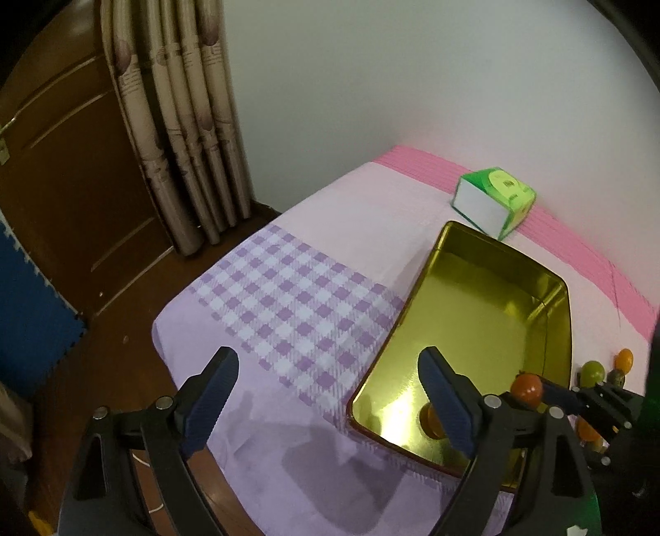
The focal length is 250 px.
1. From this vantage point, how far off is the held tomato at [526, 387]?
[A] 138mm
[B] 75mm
[A] 138mm
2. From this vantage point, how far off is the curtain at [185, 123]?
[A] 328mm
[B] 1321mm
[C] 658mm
[C] 658mm
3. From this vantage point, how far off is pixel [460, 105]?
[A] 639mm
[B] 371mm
[B] 371mm
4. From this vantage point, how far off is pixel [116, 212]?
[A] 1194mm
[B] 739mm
[B] 739mm
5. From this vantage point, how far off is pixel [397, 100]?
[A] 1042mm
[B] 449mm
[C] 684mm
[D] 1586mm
[B] 449mm
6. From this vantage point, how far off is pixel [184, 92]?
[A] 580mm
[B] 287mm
[A] 580mm
